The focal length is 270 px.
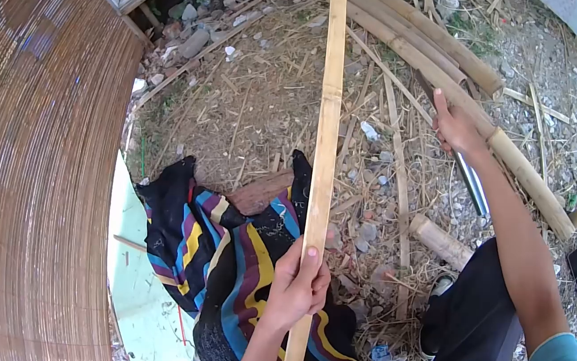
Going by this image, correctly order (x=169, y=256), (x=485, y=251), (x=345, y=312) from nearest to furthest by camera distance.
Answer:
1. (x=485, y=251)
2. (x=345, y=312)
3. (x=169, y=256)

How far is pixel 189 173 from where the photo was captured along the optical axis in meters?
1.114

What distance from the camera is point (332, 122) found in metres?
0.336

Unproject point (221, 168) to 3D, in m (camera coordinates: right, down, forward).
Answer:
(-0.282, -0.050, 1.136)

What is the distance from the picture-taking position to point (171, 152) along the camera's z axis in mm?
1242

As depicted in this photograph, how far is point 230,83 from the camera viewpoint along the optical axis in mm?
1295

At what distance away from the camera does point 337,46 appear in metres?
0.346

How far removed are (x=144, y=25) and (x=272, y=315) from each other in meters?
2.383

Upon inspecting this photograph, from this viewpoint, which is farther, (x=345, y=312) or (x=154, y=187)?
(x=154, y=187)

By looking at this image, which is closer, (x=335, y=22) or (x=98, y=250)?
(x=335, y=22)

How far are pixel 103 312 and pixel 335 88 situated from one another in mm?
1397

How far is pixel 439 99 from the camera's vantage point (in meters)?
0.369

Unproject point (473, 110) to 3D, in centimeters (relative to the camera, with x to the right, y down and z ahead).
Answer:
(65.4, -22.5, 77.6)

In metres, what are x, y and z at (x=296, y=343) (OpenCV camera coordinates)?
(0.012, 0.219, 0.319)

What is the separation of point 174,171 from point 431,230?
104.4cm

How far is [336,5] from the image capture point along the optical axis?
13.84 inches

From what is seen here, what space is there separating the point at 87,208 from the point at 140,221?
0.904ft

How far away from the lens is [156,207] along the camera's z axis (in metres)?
1.063

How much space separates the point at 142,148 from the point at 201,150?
1.409ft

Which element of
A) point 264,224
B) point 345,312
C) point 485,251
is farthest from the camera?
point 264,224

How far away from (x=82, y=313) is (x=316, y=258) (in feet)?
4.092

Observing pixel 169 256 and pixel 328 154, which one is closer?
pixel 328 154

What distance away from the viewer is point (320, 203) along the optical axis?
32.9 centimetres
